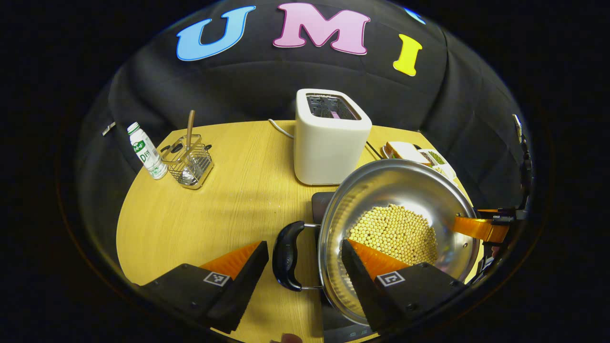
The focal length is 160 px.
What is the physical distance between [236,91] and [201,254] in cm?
62.4

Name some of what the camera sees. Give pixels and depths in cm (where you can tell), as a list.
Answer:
- light wooden table [228,199]: 28.9 cm
- small white-and-green bottle [147,151]
- round stainless-steel pot [400,228]: 18.9 cm
- white two-slot toaster [330,140]: 22.6 cm
- wire utensil caddy [189,164]

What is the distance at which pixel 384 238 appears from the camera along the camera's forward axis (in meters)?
0.179

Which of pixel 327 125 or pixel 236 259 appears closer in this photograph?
pixel 236 259

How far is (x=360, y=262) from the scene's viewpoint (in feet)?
0.316

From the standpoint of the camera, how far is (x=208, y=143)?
1.394ft

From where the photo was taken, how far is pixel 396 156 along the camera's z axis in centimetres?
35.2

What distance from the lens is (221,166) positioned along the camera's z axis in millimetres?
356

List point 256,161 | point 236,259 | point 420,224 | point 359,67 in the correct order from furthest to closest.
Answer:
point 359,67, point 256,161, point 420,224, point 236,259

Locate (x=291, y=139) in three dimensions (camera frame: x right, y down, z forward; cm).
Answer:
(-3.9, -12.1, 44.9)

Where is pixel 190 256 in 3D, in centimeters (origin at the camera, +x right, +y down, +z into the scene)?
(-21.4, 17.6, 18.6)

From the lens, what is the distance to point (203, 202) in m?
0.278

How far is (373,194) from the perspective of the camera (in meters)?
0.213

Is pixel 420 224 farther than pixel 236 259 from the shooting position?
Yes

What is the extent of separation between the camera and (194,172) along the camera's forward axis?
0.921ft

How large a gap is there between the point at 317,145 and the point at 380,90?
0.568 metres

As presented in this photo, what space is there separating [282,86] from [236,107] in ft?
0.717

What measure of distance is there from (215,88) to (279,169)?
497 mm
